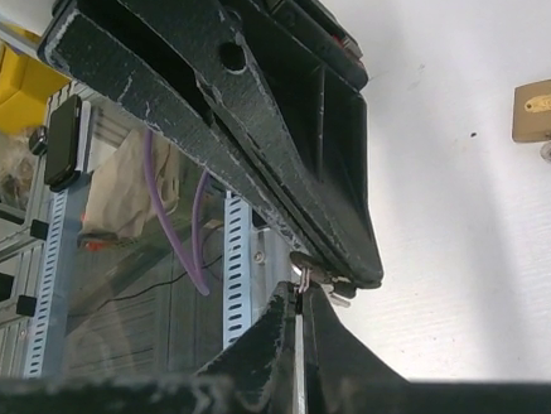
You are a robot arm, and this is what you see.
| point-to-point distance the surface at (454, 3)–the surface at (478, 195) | 20.5 cm. |
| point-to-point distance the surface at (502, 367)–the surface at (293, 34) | 28.0 cm. |
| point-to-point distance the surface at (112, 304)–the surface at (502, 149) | 68.3 cm. |
